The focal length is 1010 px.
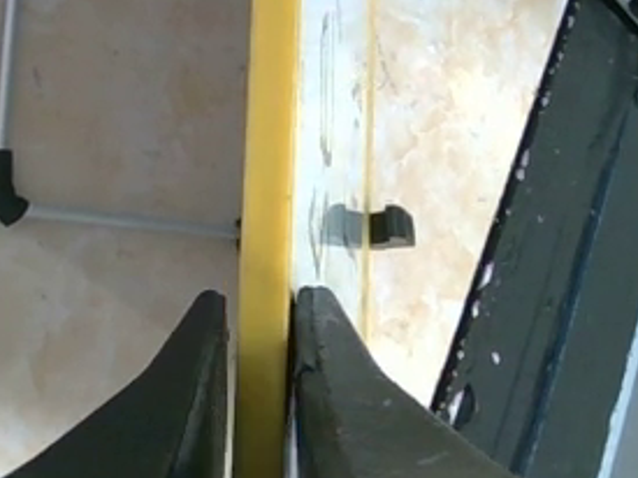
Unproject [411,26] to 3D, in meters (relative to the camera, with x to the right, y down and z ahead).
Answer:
(0.043, -0.100, 0.471)

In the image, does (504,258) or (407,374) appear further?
(504,258)

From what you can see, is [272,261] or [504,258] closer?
[272,261]

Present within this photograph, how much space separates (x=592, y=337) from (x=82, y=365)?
11.45 inches

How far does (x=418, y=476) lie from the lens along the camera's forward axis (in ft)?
0.270

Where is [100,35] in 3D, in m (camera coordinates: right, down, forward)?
(-0.081, -0.075, 0.364)

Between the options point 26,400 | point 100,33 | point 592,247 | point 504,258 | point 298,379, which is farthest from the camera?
point 592,247

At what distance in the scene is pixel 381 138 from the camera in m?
0.454

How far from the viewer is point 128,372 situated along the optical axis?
14.32 inches

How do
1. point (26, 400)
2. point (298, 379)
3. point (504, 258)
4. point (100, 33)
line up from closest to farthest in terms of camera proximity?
point (298, 379)
point (26, 400)
point (100, 33)
point (504, 258)

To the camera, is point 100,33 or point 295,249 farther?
point 100,33

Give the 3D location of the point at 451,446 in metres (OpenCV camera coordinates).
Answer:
(0.011, 0.018, 0.090)

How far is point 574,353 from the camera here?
1.721 feet

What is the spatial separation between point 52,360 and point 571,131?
1.038 ft

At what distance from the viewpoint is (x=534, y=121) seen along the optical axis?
526 millimetres

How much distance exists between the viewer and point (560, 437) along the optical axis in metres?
0.512

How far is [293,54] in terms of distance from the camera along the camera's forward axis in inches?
5.02

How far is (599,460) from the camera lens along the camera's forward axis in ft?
1.741

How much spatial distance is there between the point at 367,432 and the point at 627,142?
51.3cm

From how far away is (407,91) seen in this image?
0.466 meters

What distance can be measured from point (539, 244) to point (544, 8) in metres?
0.128

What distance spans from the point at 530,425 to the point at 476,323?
6.2 cm
